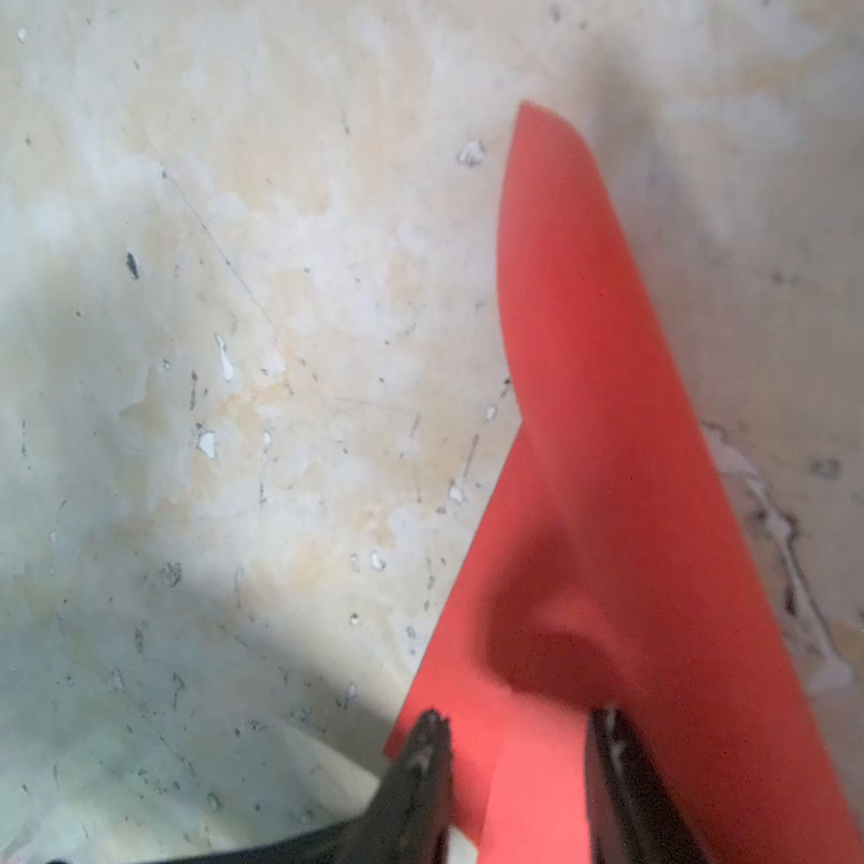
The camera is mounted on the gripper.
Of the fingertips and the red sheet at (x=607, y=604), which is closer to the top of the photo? the red sheet at (x=607, y=604)
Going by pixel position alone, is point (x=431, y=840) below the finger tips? yes
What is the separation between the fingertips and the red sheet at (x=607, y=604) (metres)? 0.031
